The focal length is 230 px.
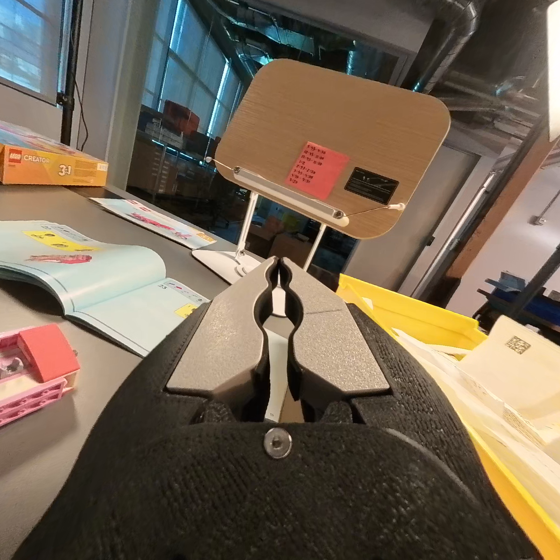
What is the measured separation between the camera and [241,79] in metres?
4.995

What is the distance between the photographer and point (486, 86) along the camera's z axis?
2.468 meters

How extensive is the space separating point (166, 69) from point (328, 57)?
2.387 meters

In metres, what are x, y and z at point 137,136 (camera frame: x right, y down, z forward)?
(-1.963, -1.983, 3.244)

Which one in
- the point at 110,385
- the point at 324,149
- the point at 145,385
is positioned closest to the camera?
the point at 145,385

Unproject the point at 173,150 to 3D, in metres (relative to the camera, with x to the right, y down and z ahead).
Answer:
(-1.626, -1.993, 3.603)

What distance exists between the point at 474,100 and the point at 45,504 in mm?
4113

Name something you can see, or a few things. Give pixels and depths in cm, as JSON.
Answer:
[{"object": "open booklet", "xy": [100, 285], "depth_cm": 22.5}, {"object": "wooden book stand", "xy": [327, 127], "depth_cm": 38.4}]

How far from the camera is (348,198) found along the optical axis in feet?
1.195

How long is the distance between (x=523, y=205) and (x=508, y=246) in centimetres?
64.6

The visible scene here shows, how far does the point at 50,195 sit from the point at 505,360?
660 mm

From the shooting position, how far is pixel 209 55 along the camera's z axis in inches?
164.39

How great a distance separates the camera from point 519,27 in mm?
2117

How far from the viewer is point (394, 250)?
3842 mm

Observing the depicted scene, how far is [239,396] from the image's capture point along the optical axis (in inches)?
2.74

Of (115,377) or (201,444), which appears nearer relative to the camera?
(201,444)

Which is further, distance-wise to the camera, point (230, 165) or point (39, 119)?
point (39, 119)

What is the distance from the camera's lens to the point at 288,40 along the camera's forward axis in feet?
10.229
